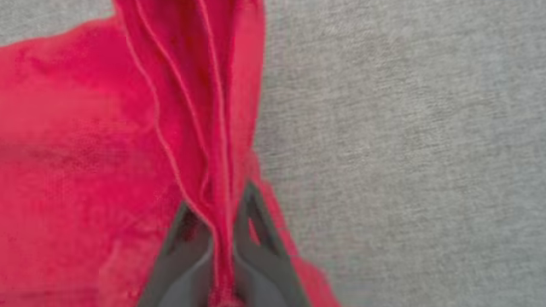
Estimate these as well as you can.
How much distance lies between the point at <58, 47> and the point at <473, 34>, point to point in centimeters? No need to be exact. About 14 cm apart.
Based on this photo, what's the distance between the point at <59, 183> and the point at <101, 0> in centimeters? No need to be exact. Around 7 cm, point to point.
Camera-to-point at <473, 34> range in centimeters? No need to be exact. Roughly 15 cm from the viewpoint.
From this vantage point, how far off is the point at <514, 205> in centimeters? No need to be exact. The point at <514, 205> sits about 14 cm away.
